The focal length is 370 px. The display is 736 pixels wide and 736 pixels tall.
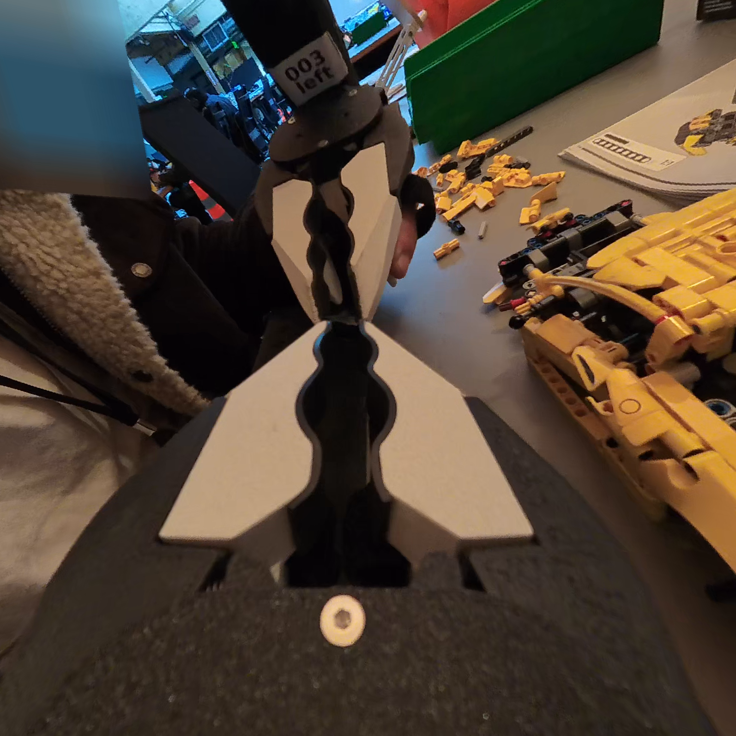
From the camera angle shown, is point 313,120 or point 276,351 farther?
point 276,351

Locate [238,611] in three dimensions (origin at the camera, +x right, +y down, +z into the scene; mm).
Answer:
(-18, 33, 50)

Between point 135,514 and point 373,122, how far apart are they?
0.216 meters

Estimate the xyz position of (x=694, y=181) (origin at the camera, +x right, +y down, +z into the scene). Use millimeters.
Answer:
(212, -122, 253)

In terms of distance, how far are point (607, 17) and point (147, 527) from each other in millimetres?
629

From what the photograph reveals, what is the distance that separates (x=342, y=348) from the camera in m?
0.284

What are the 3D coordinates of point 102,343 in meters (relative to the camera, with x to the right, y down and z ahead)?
(-0.183, -0.017, 0.246)

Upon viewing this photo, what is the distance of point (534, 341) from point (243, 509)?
0.567ft

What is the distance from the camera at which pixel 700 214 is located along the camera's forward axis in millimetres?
153

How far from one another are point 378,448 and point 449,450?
0.60 inches

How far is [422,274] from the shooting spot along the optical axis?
0.345 metres

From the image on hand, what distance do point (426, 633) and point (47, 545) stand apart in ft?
0.874

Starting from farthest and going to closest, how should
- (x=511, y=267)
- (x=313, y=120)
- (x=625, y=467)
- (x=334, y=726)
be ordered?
1. (x=511, y=267)
2. (x=313, y=120)
3. (x=625, y=467)
4. (x=334, y=726)

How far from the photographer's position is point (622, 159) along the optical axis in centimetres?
31.6

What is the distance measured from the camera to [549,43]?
43.8 centimetres

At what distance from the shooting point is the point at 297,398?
0.094 metres

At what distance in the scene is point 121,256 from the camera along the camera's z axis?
281mm

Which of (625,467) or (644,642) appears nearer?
(644,642)

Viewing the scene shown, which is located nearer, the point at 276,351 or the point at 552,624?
the point at 552,624

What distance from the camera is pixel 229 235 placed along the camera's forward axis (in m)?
0.367

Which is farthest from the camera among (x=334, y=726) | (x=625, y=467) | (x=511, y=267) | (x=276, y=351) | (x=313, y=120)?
(x=276, y=351)

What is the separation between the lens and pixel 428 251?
1.205 feet

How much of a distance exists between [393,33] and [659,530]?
2942 millimetres
